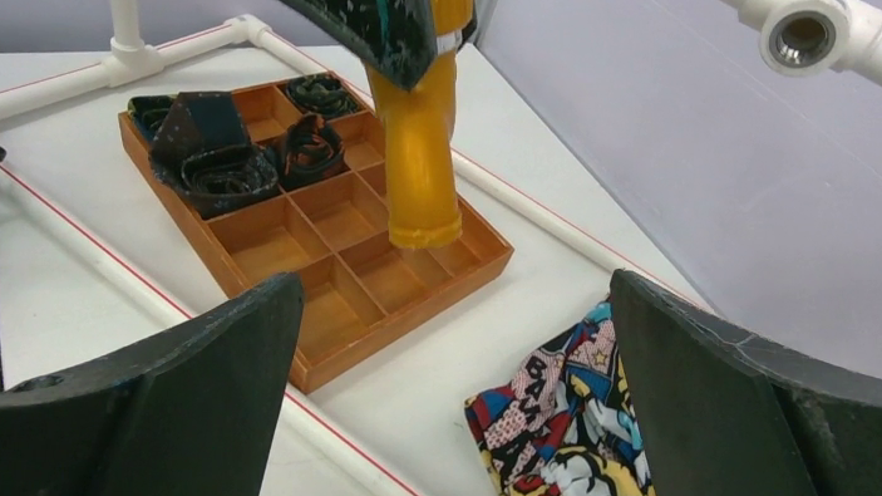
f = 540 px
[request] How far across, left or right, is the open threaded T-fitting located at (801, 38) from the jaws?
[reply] 17.0 cm right
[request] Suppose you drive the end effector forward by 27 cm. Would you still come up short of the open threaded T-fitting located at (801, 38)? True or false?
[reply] false
